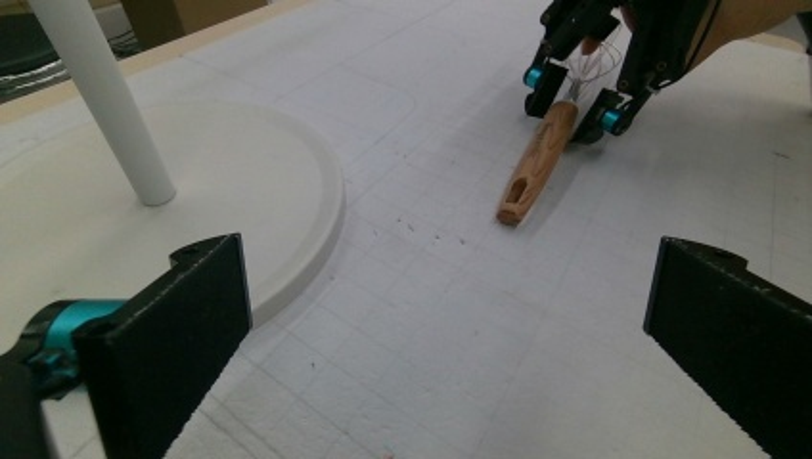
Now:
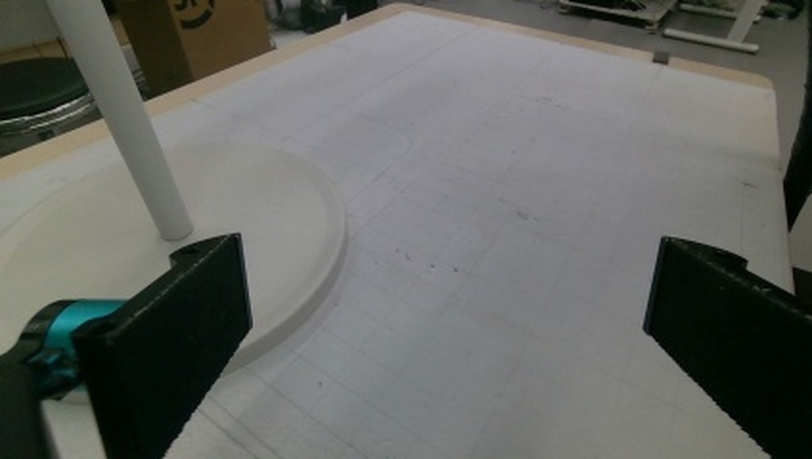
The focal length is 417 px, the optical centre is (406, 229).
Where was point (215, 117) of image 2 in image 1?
[203, 74]
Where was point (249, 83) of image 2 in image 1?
[241, 38]
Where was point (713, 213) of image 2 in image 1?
[741, 185]
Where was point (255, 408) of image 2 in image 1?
[241, 390]
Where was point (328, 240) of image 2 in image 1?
[323, 207]
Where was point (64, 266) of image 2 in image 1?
[32, 233]
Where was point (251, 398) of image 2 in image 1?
[237, 380]
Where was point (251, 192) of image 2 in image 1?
[241, 154]
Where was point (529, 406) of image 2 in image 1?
[542, 392]
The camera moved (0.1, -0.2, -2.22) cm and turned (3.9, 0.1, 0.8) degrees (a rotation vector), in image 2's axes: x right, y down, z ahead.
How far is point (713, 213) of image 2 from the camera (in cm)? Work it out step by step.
In image 1: (741, 185)
Lens distortion: small
Without the rotation = (741, 185) rotated by (-3.9, -0.1, -0.8) degrees = (738, 209)
Shift in x = 738 - 713 = 25 px
Pixels from centre = 738 - 406 = 332 px
Depth = (focal length * move right - pixels from centre * move ahead) / shift = (417 * 0.1 - 332 * (-2.22)) / 25 = (41.7 - (-737.04)) / 25 = 778.74 / 25 = 31.1 cm
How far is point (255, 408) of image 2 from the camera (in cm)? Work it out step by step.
In image 1: (241, 390)
Lens distortion: small
Without the rotation = (241, 390) rotated by (-3.9, -0.1, -0.8) degrees = (238, 426)
Shift in y = 426 - 408 = 18 px
Pixels from centre = 426 - 229 = 197 px
Depth = (focal length * move down - pixels from centre * move ahead) / shift = (417 * (-0.2) - 197 * (-2.22)) / 18 = (-83.4 - (-437.34)) / 18 = 353.94 / 18 = 19.7 cm
